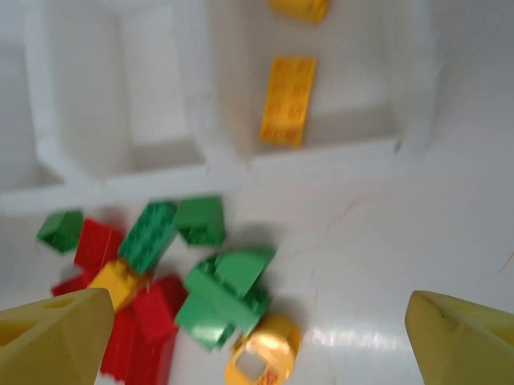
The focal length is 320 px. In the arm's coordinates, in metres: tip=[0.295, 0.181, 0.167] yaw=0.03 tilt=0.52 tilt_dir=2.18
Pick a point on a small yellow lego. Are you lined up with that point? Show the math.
Small yellow lego: pixel (263, 358)
Going straight down, the gripper lands at: (320, 229)
Offset right in the image ≈ -0.037 m
Offset up in the image ≈ -0.092 m
Image right, in the arm's axes = (cos(yaw), sin(yaw)) = (cos(0.03), sin(0.03)) = (1.000, 0.030)
Image up, in the arm's axes = (-sin(yaw), cos(yaw)) = (-0.030, 1.000)
Move = offset right · image right + offset up · image up = -0.037 · (1.000, 0.030) + (-0.092) · (-0.030, 1.000) = (-0.034, -0.093) m
New position = tip + move = (0.295, 0.181) + (-0.034, -0.093) = (0.261, 0.088) m
Distance to move = √((-0.034)² + (-0.093)²) = 0.099 m
Lined up (within 0.02 m)? 0.099 ≥ 0.02, so no
